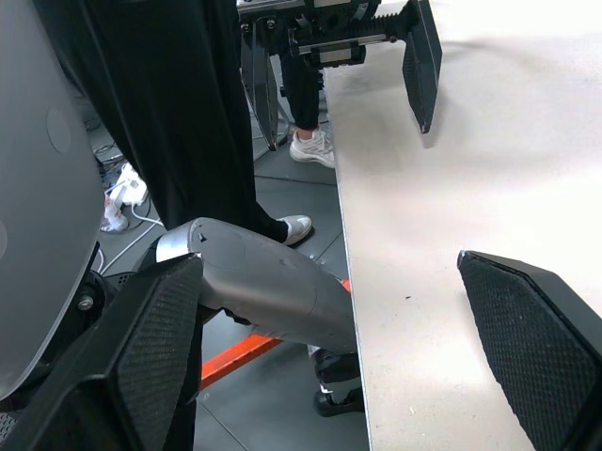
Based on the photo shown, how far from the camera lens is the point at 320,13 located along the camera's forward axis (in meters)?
0.191

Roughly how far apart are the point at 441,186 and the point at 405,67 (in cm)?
7.3

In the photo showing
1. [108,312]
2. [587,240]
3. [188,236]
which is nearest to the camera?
[108,312]

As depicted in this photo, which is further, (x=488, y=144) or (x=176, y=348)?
(x=488, y=144)

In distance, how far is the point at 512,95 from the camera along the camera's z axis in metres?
0.198

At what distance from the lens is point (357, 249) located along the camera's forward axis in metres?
0.151

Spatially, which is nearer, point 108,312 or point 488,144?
point 108,312

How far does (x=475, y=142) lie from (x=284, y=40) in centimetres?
11.3

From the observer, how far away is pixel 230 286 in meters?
0.341

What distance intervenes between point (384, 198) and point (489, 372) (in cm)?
8.2

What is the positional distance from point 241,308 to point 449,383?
0.272 metres

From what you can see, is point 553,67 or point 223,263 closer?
point 553,67

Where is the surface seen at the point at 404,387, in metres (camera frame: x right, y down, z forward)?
(0.033, 0.049, 0.111)

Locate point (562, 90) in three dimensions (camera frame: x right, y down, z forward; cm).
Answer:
(13.8, -7.0, 19.1)

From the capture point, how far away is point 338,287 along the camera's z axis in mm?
486

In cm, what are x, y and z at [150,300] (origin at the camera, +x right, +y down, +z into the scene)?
(-2.7, 1.4, 7.0)

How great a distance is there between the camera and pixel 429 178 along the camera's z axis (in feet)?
0.556

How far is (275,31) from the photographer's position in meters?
0.195

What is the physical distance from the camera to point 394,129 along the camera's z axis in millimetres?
201

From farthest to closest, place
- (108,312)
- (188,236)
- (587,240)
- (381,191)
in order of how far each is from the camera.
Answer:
(188,236)
(381,191)
(587,240)
(108,312)

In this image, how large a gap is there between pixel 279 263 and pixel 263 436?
2.085 ft

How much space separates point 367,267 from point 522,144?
9.8 cm

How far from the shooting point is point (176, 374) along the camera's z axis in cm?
7.8
